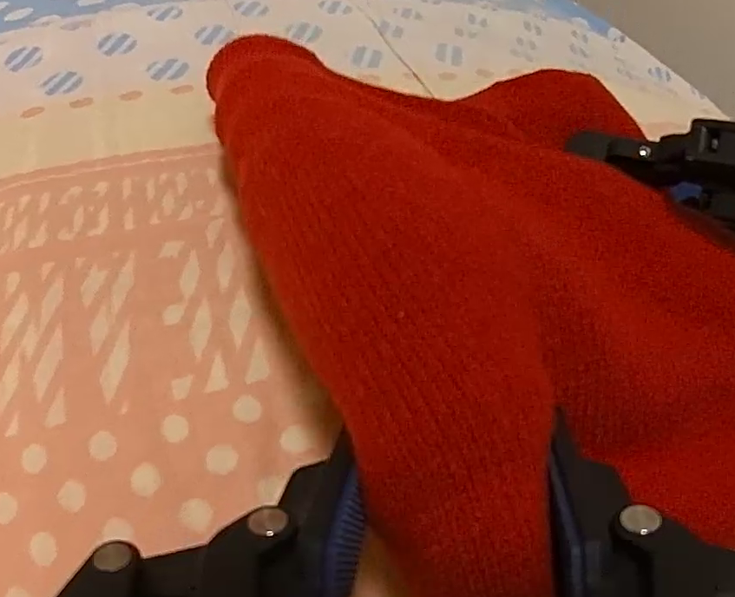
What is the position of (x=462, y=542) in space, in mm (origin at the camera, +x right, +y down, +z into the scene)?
(16, 44, 88)

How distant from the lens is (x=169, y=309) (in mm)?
184

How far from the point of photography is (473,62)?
1.252 ft

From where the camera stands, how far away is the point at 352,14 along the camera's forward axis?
0.41m

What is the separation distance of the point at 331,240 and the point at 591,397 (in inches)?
3.18

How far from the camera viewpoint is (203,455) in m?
0.15

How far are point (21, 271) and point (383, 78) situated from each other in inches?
10.04

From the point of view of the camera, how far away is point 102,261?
0.19 metres

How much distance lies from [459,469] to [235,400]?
93 millimetres

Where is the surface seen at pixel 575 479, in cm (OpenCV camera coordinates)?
(3.6, 3.3, 8.5)

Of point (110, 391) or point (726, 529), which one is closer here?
point (726, 529)

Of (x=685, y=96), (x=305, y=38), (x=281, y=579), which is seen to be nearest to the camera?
(x=281, y=579)

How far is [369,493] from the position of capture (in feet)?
0.33

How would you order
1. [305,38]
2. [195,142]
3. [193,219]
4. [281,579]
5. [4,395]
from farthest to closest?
1. [305,38]
2. [195,142]
3. [193,219]
4. [4,395]
5. [281,579]

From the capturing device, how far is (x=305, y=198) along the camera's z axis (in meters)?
0.14

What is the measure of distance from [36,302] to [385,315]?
144 millimetres

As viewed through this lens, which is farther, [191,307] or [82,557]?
[191,307]

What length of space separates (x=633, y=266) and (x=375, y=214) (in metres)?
0.09

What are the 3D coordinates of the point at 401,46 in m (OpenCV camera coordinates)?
(0.021, -0.194, 0.376)

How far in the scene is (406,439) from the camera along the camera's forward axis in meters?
0.10

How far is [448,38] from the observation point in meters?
0.41

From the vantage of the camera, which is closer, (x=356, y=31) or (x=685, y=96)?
(x=356, y=31)

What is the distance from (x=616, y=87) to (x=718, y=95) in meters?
0.99
